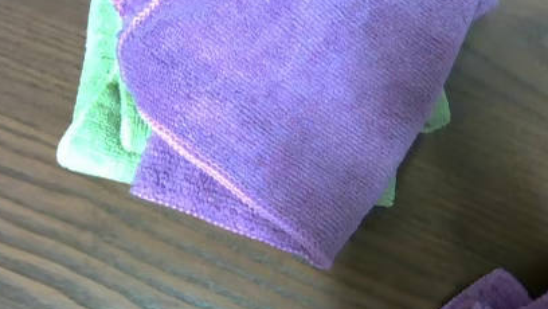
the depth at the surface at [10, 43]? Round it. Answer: 26 cm
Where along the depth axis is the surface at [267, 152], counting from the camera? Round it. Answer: 18 cm
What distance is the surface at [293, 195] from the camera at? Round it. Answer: 17 cm
